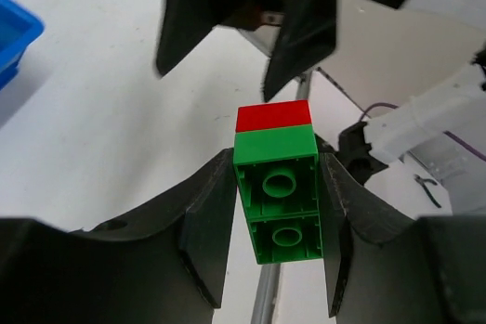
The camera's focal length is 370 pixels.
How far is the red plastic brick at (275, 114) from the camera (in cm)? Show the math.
True span ≈ 3.1 cm
Edges: (237, 119), (308, 111)
Apparent span = √((308 - 237)² + (119 - 111)²) = 71 px
Distance = focal length · true span / apparent span = 370 · 3.1 / 71 = 16.2 cm
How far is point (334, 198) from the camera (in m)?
0.094
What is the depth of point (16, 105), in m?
0.383
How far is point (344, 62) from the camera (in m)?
0.865
